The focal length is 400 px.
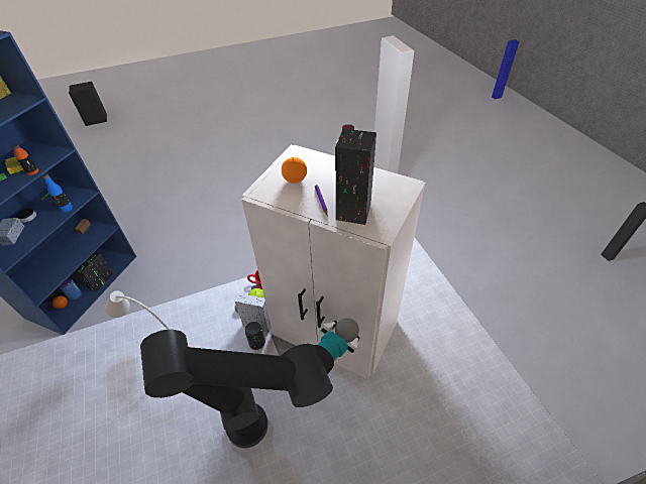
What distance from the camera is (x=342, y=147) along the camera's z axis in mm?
812

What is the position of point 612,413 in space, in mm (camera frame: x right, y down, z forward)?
(1401, 834, 1952)

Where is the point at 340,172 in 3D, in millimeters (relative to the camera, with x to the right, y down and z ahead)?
(38, -147, 859)

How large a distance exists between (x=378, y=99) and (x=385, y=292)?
1.950 meters

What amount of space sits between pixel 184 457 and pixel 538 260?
2342 mm

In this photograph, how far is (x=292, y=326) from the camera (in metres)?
1.396

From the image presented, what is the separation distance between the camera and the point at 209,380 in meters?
0.886

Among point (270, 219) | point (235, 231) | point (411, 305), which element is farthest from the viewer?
point (235, 231)

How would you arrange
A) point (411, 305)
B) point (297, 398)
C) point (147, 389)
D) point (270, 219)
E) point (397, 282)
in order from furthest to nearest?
point (411, 305), point (397, 282), point (270, 219), point (297, 398), point (147, 389)

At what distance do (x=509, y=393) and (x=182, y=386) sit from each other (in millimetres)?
1065

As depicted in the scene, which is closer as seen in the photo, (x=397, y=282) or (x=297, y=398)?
(x=297, y=398)

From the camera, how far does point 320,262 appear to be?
1053 millimetres

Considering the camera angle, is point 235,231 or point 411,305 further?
point 235,231

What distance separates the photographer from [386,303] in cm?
112.4

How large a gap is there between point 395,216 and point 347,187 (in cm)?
16.0

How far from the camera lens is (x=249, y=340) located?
143.8 centimetres

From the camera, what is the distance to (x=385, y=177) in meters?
1.070

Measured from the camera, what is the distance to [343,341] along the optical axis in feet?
3.444

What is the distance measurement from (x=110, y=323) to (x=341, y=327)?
1021 millimetres

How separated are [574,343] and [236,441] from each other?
6.266 ft

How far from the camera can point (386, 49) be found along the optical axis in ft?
7.814

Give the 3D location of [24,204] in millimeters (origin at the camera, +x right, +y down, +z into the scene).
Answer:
(-1656, -210, 2237)
